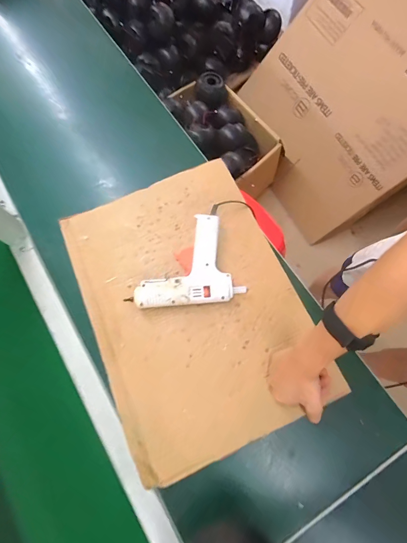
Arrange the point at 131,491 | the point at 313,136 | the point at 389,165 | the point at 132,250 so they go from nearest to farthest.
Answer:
1. the point at 131,491
2. the point at 132,250
3. the point at 389,165
4. the point at 313,136

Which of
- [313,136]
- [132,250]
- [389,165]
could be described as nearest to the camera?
[132,250]

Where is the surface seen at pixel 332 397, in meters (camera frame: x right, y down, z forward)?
(0.214, 0.208, 0.489)

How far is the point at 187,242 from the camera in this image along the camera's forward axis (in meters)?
0.574

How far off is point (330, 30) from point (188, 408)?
1.460 m

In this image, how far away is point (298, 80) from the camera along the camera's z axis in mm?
1275

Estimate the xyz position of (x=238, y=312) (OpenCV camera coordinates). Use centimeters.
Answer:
(6.4, 7.3, 53.1)

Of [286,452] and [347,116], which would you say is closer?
[286,452]

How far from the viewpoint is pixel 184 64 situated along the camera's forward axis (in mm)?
1345

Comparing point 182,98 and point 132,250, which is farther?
point 182,98

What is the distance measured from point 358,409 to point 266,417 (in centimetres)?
15.2

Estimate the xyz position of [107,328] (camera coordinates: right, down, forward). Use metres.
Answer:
(-0.170, 0.100, 0.521)

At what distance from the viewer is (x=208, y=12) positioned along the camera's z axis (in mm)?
1355

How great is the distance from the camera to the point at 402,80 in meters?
1.039

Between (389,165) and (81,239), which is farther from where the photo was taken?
(389,165)

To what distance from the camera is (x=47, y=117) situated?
811mm

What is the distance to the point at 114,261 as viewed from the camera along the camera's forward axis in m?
0.570

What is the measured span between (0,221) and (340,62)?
4.300 ft

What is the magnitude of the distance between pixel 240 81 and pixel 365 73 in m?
0.665

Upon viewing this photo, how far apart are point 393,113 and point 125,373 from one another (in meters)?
1.240

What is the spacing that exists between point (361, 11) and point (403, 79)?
0.311m

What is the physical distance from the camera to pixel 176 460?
453mm

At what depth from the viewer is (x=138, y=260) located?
570 mm
